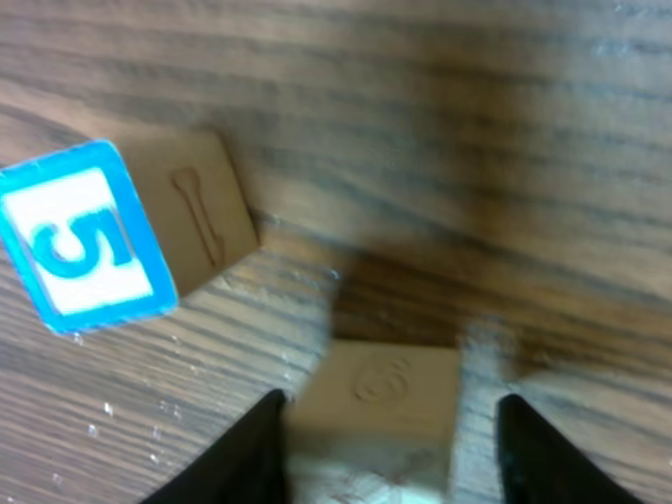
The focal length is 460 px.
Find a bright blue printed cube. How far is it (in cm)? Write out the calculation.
Position in the image: (63, 205)
Opposite edges: (42, 157), (112, 323)
Size in the image = sqrt((112 - 42)^2 + (323 - 157)^2) = 180 px
True size: about 3.0 cm
Distance from the camera = focal length * true size / size in the image = 460 * 3.0 / 180 = 7.7 cm
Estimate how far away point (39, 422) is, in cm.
13.7
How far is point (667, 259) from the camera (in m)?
0.092
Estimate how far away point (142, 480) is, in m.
0.138
